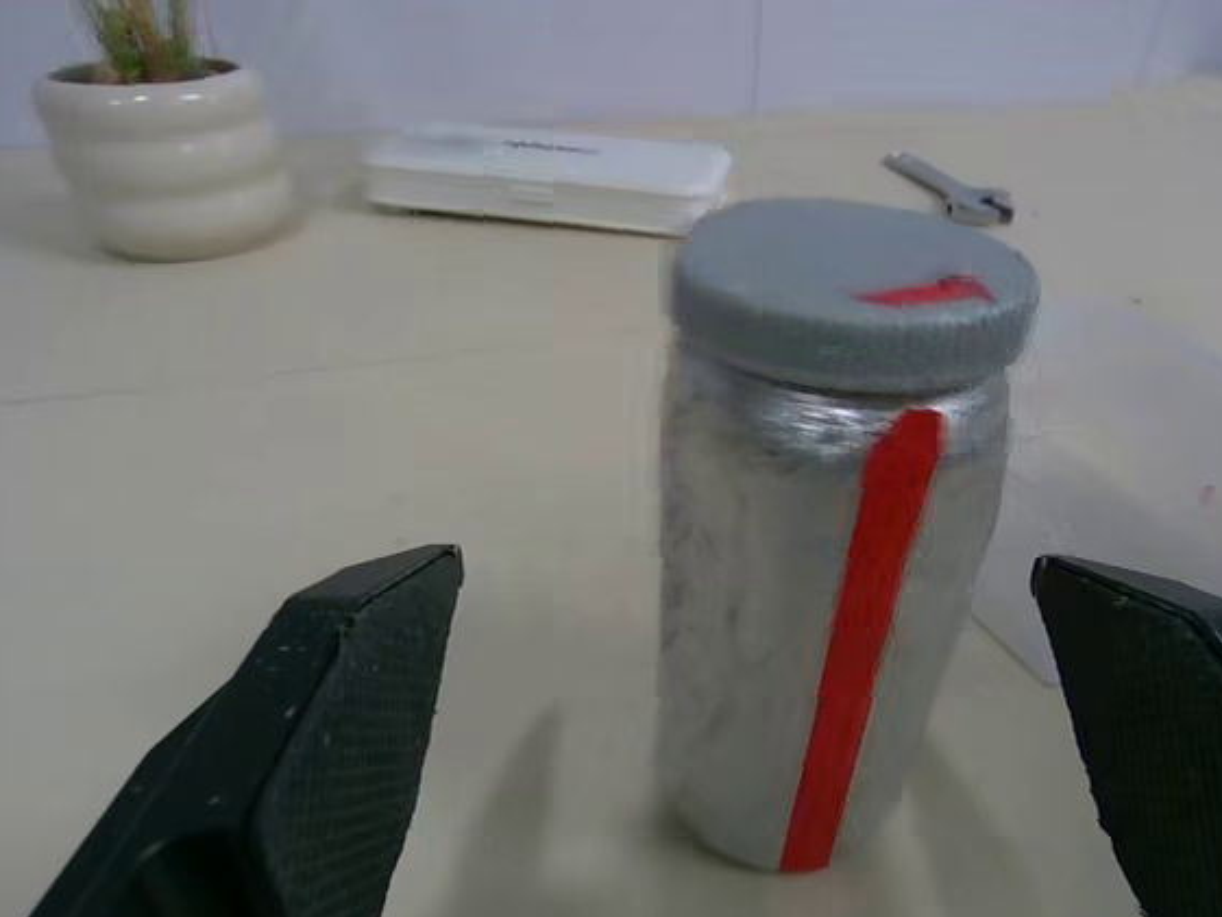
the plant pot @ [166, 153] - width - 8.8 centimetres
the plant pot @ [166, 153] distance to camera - 36.3 centimetres
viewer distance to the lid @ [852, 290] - 10.8 centimetres
